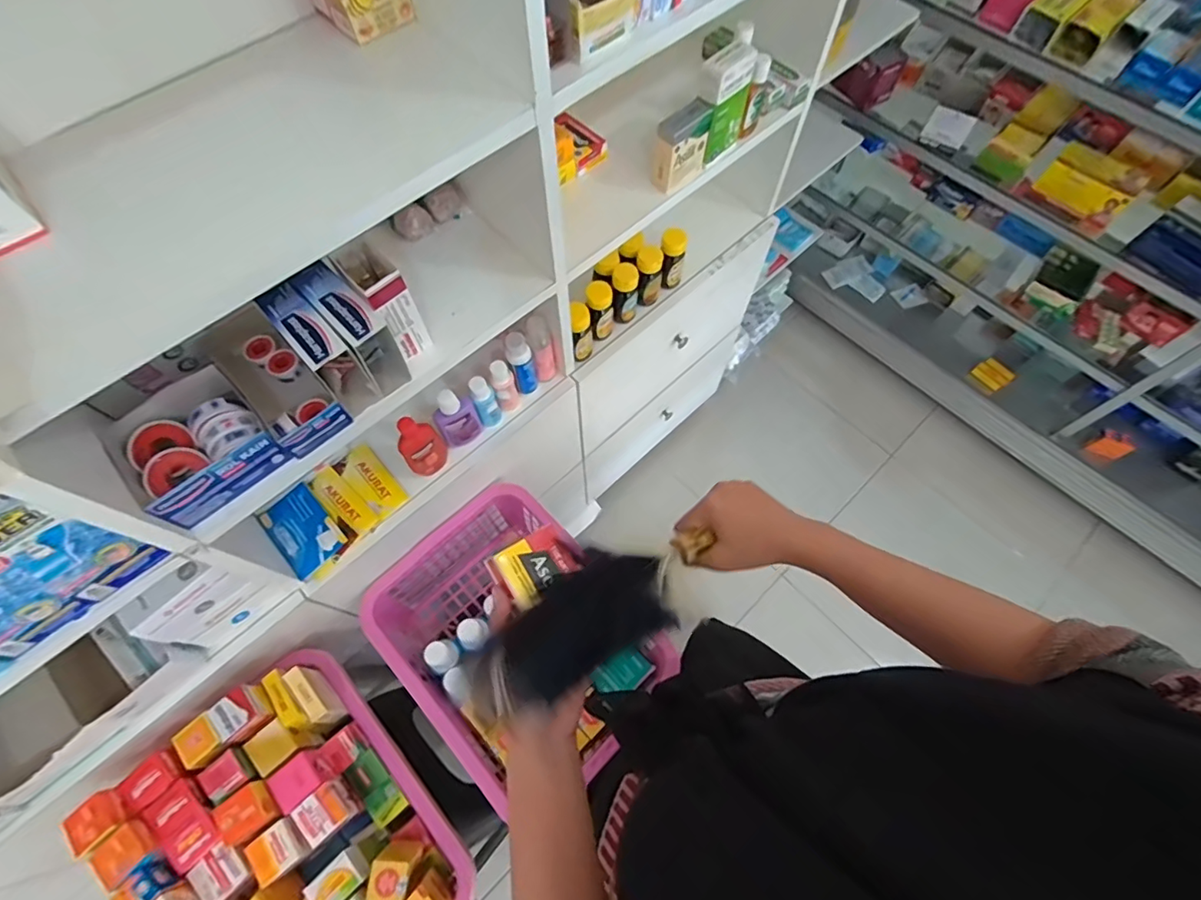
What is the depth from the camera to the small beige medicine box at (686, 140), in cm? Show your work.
Edges: (687, 103), (672, 193)
Real size across the view ~ 11.7 cm
Apparent size = sqrt((687 - 672)**2 + (193 - 103)**2) = 91 px
Focal length ~ 540 px
Depth = focal length * real size / apparent size = 540 * 11.7 / 91 = 69.4 cm
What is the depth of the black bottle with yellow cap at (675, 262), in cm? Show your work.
Edges: (677, 227), (667, 289)
Real size across the view ~ 10.3 cm
Apparent size = sqrt((677 - 667)**2 + (289 - 227)**2) = 63 px
Depth = focal length * real size / apparent size = 540 * 10.3 / 63 = 88.3 cm
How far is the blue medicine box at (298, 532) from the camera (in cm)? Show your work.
Edges: (278, 499), (330, 566)
Real size across the view ~ 11.5 cm
Apparent size = sqrt((330 - 278)**2 + (566 - 499)**2) = 85 px
Depth = focal length * real size / apparent size = 540 * 11.5 / 85 = 73.1 cm
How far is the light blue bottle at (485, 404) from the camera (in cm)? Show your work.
Edges: (475, 376), (495, 426)
Real size across the view ~ 7.9 cm
Apparent size = sqrt((495 - 475)**2 + (426 - 376)**2) = 54 px
Depth = focal length * real size / apparent size = 540 * 7.9 / 54 = 79.0 cm
